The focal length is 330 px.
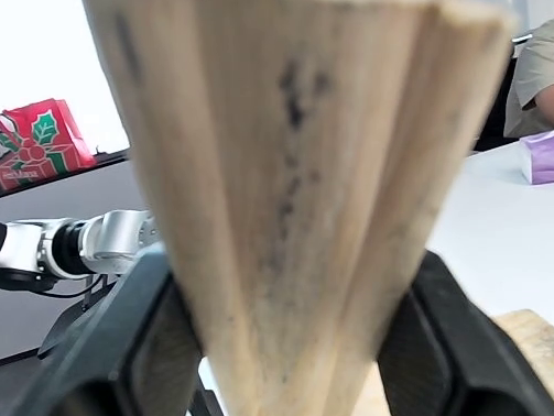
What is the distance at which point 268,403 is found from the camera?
0.08 m

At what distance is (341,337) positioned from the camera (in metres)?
0.07

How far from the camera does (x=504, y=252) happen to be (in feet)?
1.31

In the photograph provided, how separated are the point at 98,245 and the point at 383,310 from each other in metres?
0.34

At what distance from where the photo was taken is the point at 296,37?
0.05 meters

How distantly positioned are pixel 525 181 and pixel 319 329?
2.259 ft

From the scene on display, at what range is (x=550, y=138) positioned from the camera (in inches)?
22.12

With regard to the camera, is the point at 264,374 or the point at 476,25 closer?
the point at 476,25

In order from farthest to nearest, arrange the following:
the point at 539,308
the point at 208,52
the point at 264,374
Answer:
1. the point at 539,308
2. the point at 264,374
3. the point at 208,52

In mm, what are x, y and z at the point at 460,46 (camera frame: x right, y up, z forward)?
(27, 23, 50)

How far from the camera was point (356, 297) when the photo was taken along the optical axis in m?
0.07

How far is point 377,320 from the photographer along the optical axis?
6.7 cm

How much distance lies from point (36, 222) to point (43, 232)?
25mm

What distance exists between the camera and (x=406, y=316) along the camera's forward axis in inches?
2.44

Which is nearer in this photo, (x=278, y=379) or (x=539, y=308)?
(x=278, y=379)

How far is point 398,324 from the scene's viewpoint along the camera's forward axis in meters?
0.07

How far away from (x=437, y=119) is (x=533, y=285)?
371 mm

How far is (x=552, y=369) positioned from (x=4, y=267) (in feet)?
1.61

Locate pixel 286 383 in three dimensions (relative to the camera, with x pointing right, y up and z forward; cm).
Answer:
(0.2, -4.1, 7.6)

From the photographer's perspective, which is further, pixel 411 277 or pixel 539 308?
pixel 539 308

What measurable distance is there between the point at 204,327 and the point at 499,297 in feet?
1.17

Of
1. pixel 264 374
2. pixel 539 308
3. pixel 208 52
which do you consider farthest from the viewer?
pixel 539 308

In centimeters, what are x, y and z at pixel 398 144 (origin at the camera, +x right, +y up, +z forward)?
(2.0, 1.0, 5.6)
